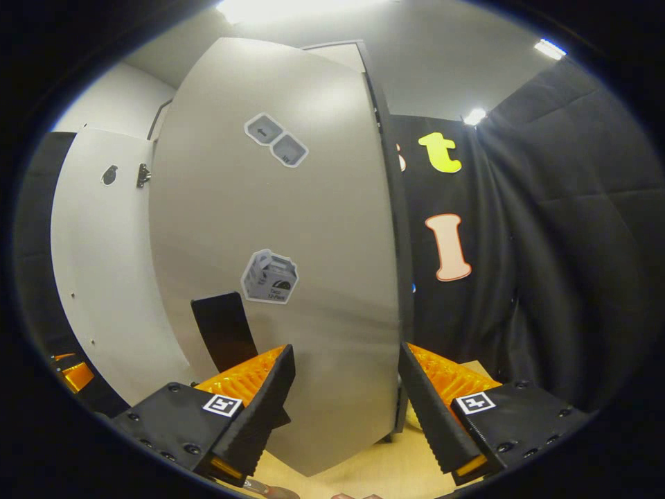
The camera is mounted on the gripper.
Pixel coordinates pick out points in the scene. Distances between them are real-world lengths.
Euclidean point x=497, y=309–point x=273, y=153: 40 inches.
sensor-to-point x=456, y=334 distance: 30 inches.
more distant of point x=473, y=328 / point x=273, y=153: Point x=473, y=328.
